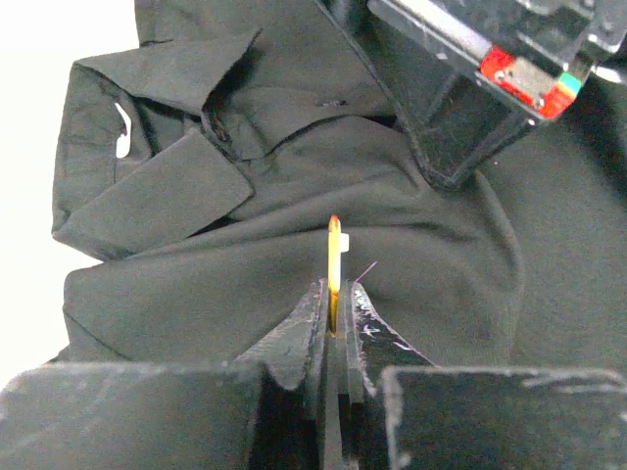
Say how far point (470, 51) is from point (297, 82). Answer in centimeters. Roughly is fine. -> 18 cm
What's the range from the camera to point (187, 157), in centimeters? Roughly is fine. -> 24 cm
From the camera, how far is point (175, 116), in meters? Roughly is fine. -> 0.29 m
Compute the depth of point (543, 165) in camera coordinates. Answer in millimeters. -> 184 mm
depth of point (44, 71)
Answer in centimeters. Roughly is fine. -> 38 cm
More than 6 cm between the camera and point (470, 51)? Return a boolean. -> true
